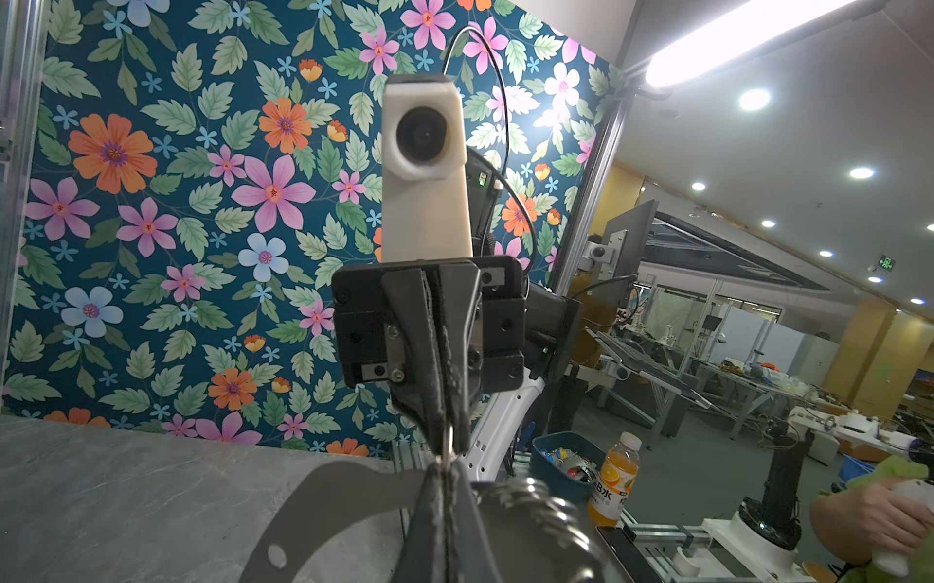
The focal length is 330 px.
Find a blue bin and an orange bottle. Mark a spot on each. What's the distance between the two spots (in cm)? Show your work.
Blue bin: at (575, 490), depth: about 75.3 cm
Orange bottle: at (620, 464), depth: about 71.4 cm
Difference in the image plane: about 11.3 cm
Depth difference = 75.3 - 71.4 = 3.9 cm
Straight-line distance = sqrt(difference in the image plane^2 + depth difference^2) = sqrt(11.3^2 + 3.9^2) = 12.0 cm
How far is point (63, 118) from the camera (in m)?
0.525
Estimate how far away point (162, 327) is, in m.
0.620
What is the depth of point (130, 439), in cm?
56.1
